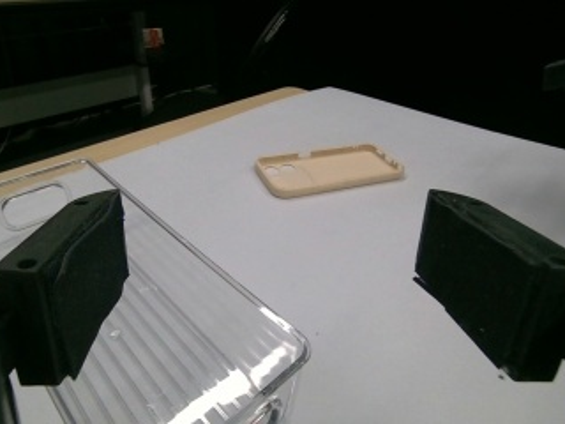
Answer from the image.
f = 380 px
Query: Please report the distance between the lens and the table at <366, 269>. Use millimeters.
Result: ~336 mm
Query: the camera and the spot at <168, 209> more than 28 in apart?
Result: no
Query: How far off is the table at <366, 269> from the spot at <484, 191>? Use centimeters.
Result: ~21.6 cm
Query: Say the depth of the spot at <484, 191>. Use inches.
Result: ~18.2 in
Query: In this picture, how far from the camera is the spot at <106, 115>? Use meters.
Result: ~2.085 m
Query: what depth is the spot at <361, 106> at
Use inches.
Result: ~26.8 in
